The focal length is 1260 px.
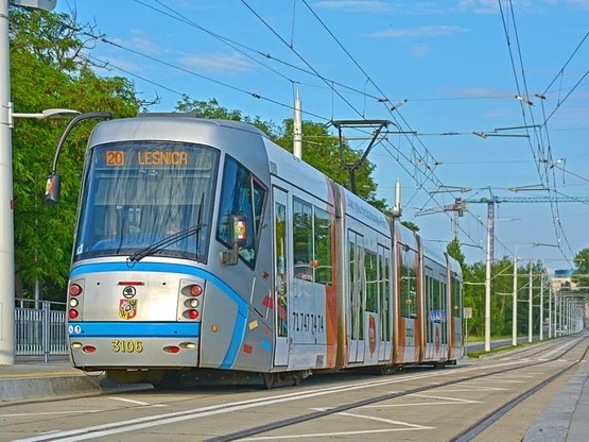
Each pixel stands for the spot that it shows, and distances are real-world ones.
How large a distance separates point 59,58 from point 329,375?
77.2ft

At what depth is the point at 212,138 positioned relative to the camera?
16.3m

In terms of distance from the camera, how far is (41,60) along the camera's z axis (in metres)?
45.2

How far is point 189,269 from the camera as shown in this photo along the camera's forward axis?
1542cm

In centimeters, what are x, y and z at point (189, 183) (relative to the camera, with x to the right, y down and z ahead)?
(-133, -48, 1594)

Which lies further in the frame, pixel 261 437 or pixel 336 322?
pixel 336 322

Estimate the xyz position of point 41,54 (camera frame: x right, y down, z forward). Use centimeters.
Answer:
(-931, -612, 4660)

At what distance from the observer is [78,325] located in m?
15.6

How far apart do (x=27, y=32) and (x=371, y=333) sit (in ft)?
82.0

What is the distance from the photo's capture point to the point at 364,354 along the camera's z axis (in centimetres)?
2399

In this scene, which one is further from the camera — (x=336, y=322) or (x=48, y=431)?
(x=336, y=322)

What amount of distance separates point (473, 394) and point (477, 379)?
251 inches

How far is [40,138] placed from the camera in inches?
1485

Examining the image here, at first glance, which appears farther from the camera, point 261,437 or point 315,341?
point 315,341

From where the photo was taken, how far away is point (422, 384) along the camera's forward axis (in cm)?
2239

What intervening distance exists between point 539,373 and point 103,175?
18730 mm

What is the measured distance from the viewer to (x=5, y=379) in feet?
49.2

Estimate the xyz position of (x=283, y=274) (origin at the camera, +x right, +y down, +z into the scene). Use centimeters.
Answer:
(-15, 76, 1802)

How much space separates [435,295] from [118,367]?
20.0 metres

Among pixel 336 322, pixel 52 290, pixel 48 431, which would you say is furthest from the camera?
pixel 52 290

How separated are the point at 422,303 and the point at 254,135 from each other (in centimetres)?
1558

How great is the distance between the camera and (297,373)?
66.0ft

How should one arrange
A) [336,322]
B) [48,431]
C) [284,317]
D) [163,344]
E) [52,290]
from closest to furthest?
[48,431] < [163,344] < [284,317] < [336,322] < [52,290]
